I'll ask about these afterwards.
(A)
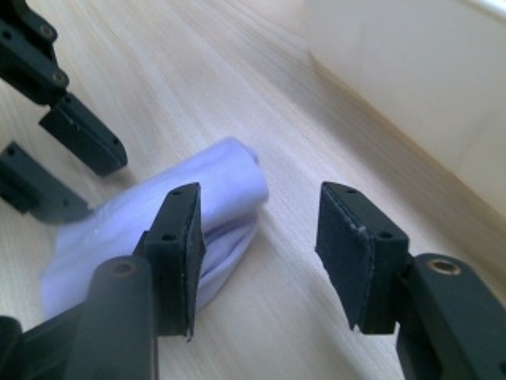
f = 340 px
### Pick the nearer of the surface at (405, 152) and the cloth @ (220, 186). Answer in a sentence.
It's the cloth @ (220, 186).

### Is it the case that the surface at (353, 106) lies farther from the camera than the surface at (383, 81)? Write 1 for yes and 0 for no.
1

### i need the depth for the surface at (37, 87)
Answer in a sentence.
It's 14.6 cm away.

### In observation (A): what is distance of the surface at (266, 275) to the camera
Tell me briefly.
Maybe 14.5 cm.

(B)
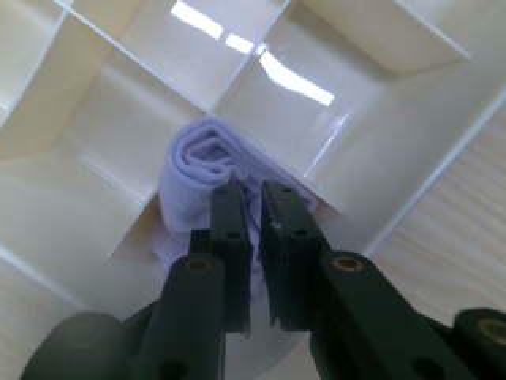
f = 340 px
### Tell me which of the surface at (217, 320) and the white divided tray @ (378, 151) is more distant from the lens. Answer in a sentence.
The white divided tray @ (378, 151) is further away.

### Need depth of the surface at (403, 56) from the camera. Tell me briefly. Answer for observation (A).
About 12.8 cm from the camera.

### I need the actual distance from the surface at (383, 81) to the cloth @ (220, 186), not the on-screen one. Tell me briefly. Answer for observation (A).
Best guess: 8.3 cm.

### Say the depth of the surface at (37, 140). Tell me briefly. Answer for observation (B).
Somewhere near 13.8 cm.

